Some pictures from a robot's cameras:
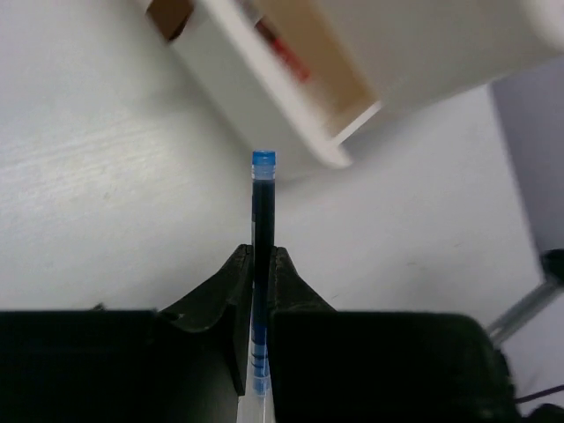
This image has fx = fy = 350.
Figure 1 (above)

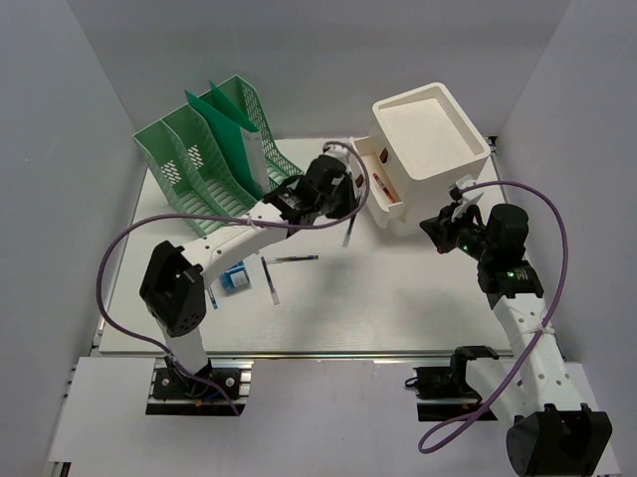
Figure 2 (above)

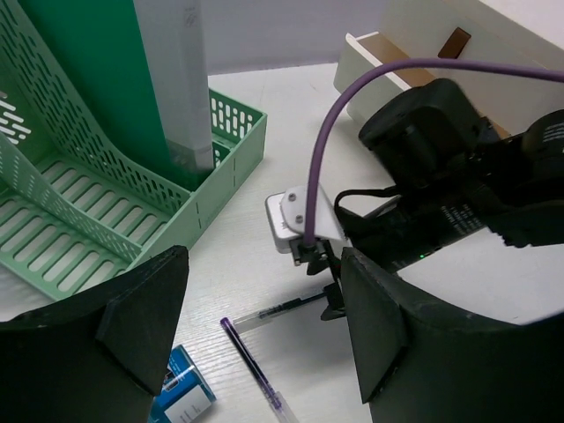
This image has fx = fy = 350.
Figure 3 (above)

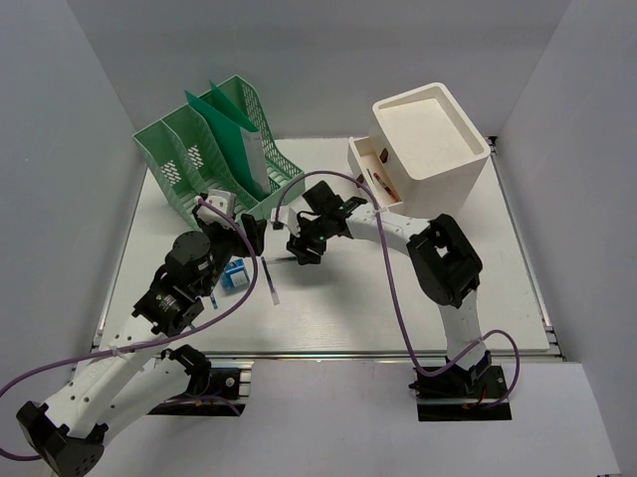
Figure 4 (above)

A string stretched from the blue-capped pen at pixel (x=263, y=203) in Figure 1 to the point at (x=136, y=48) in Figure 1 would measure twenty-five centimetres.
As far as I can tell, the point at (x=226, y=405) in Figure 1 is seven centimetres from the camera.
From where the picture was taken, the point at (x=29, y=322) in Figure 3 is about seven centimetres away.
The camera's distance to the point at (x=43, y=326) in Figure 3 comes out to six centimetres.
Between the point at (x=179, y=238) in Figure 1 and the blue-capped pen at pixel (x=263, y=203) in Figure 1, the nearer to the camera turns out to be the blue-capped pen at pixel (x=263, y=203) in Figure 1.
